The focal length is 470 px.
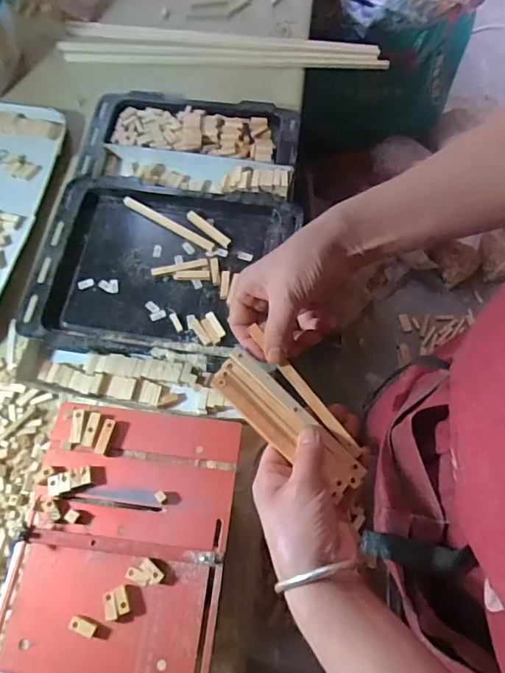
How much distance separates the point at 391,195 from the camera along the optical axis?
0.375 metres

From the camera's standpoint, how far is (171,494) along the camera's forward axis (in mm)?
464

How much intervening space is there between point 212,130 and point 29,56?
0.419 m

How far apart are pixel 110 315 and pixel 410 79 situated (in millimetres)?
1128

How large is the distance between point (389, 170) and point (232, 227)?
822 mm

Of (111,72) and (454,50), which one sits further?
(454,50)

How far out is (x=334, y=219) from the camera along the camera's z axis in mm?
382

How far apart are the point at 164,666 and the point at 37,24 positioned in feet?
3.550

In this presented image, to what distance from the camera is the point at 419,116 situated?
144.5 cm

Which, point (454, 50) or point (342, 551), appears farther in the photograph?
point (454, 50)

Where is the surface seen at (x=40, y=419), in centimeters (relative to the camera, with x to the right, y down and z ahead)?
(-27.8, 10.9, 61.6)

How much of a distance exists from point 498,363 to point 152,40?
962 millimetres

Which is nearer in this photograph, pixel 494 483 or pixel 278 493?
pixel 494 483

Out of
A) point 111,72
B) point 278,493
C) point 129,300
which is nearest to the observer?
point 278,493

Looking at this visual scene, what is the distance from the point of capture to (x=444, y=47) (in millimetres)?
1270

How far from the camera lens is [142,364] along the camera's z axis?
61.4cm

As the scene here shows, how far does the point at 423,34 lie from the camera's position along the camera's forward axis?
1.140m

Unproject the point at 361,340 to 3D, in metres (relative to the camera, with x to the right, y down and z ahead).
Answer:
(0.304, 0.011, 1.318)

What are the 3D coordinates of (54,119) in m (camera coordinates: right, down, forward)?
(-0.348, -0.382, 0.828)

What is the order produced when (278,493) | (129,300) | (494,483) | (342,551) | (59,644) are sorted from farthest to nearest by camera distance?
(129,300)
(59,644)
(278,493)
(342,551)
(494,483)

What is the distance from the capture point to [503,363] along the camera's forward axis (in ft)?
0.791

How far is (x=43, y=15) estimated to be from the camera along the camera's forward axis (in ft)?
3.045

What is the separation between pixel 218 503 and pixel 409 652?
217mm
